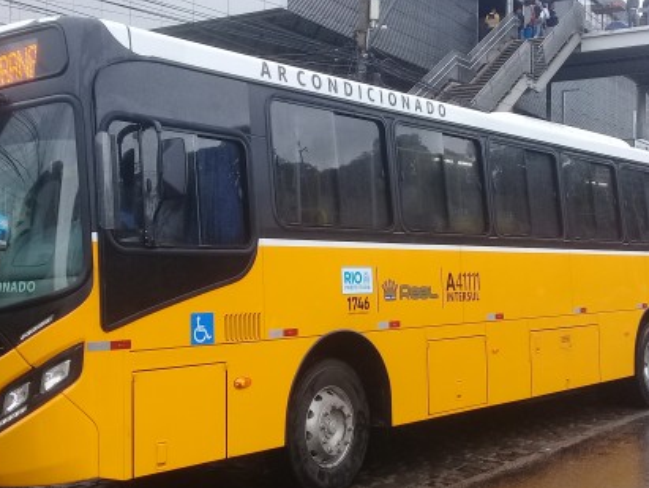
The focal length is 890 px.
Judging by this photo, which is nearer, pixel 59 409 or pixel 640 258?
pixel 59 409

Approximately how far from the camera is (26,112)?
18.2 feet

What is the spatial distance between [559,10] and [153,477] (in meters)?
33.6

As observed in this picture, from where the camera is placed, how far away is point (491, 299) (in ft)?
28.9

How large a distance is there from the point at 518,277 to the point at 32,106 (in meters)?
5.46

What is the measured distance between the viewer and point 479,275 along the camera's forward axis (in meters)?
8.64

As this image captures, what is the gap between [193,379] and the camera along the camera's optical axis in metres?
5.81

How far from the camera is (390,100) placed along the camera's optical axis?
25.7ft

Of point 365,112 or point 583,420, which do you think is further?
point 583,420

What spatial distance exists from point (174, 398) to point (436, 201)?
11.6ft

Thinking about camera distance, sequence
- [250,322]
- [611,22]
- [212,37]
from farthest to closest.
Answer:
[611,22] > [212,37] > [250,322]

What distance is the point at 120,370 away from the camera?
5.33m

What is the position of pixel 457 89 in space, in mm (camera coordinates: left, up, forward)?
(-3683, 4304, 24754)

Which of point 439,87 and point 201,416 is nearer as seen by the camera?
point 201,416

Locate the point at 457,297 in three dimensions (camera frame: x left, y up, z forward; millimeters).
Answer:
(-1238, -501, 8343)

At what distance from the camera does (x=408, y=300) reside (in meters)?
7.75

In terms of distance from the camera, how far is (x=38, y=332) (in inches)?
201

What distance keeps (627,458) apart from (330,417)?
10.5ft

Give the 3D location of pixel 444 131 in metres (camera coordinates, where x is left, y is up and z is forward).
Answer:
(-1.14, 1.06, 8.44)

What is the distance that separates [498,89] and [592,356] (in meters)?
16.6

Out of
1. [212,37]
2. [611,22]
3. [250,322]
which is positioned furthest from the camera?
[611,22]

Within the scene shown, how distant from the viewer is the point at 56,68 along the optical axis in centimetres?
548

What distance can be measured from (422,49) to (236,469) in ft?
73.8
